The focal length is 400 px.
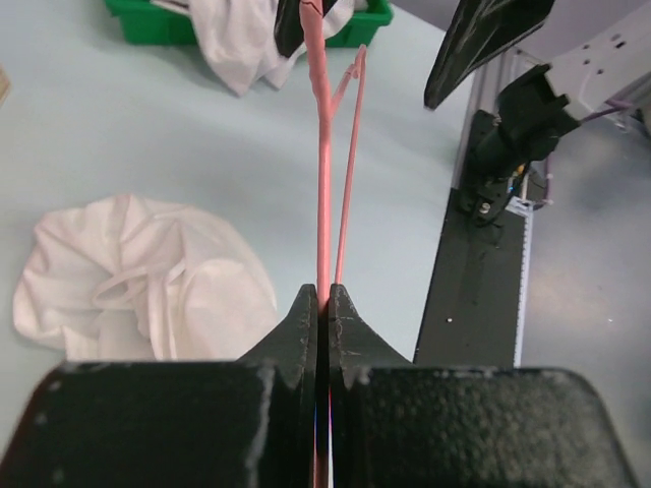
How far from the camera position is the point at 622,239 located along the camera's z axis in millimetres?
600

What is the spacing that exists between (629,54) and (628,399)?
395 millimetres

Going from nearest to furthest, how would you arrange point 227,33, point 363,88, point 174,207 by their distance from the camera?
point 174,207 → point 227,33 → point 363,88

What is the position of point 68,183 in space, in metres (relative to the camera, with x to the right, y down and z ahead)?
(-0.263, -0.064, 0.397)

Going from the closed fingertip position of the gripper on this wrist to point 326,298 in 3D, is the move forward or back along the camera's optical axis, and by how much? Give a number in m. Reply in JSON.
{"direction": "back", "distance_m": 0.023}

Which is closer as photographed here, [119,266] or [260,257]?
[119,266]

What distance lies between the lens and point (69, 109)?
1.410ft

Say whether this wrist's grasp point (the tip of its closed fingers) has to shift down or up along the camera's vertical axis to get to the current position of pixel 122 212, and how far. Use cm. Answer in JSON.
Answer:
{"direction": "up", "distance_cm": 5.2}

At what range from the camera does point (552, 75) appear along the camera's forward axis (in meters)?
0.434

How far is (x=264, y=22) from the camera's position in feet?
1.511

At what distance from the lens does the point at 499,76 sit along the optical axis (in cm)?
68.2

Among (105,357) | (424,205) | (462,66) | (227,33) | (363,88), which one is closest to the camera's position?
(462,66)

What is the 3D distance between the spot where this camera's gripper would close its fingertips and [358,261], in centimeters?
30.8

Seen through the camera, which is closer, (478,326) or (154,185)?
(154,185)

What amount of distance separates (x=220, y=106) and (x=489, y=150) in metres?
0.354

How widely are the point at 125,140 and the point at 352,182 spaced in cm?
26.3

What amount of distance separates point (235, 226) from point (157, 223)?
0.257 feet

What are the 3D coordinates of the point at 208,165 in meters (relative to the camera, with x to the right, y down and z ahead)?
(-0.137, -0.093, 0.450)

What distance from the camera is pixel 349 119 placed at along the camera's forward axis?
540 millimetres

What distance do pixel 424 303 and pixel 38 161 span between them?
0.437 m

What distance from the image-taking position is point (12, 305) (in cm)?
34.1

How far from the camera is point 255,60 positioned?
1.541 feet

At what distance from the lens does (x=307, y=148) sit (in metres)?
0.500

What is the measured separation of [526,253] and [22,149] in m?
0.599

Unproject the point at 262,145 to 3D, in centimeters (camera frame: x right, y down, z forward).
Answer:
(-8.0, -12.3, 48.2)

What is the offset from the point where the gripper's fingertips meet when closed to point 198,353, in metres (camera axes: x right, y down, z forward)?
(-0.107, 0.071, 0.180)

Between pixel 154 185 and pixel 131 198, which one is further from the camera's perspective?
pixel 154 185
